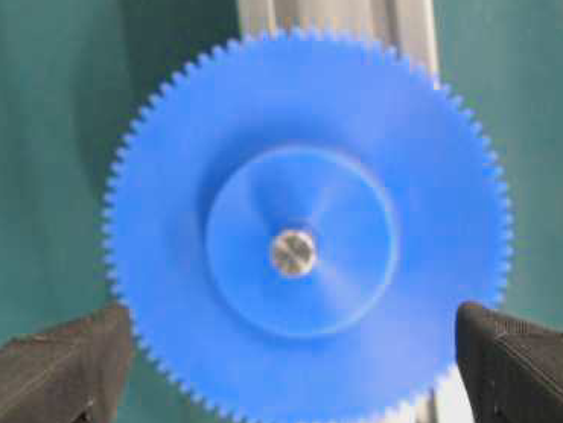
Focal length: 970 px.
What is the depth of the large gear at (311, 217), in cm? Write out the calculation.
Actual size: about 12.0 cm
Opposite edges: (184, 387), (422, 70)
Size in pixels = sqrt((422 - 184)^2 + (387 - 70)^2) = 396 px
Distance = focal length * actual size / size in pixels = 970 * 12.0 / 396 = 29.4 cm
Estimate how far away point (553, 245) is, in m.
0.331
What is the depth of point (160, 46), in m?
0.331
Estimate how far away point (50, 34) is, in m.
0.334
